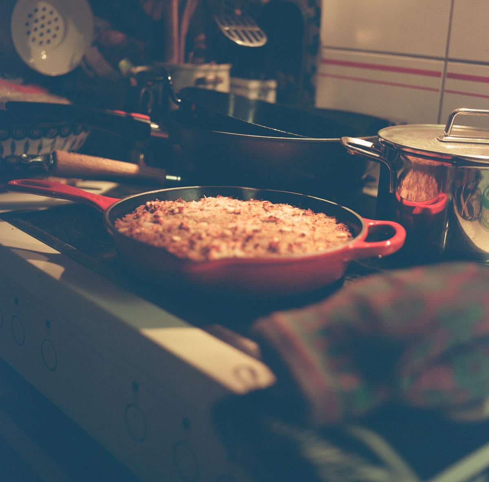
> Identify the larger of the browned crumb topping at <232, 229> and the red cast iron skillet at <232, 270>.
The red cast iron skillet.
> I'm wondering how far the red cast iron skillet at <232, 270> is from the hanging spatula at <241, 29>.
0.647 m.
